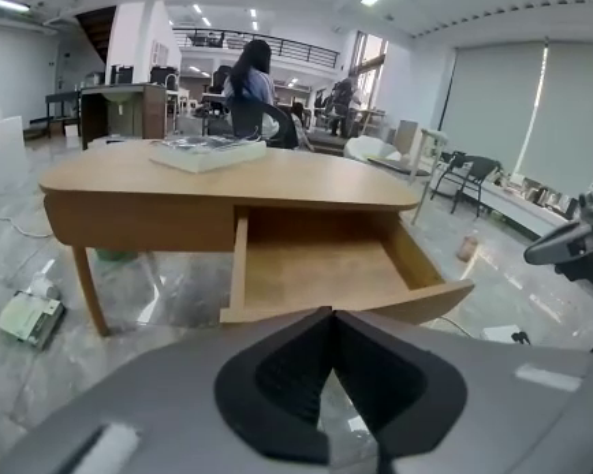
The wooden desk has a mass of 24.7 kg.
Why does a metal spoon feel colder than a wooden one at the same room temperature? Metal conducts heat away from your hand faster than wood does.
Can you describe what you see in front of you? A wooden desk with an empty drawer pulled open stands in a large, bright room, with a person, chairs and other furniture in the background and black gripper fingers in the foreground.
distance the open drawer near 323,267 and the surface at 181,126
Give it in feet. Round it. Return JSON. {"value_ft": 15}
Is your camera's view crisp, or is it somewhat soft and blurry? Somewhat soft and blurry
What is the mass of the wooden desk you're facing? 24.7 kg
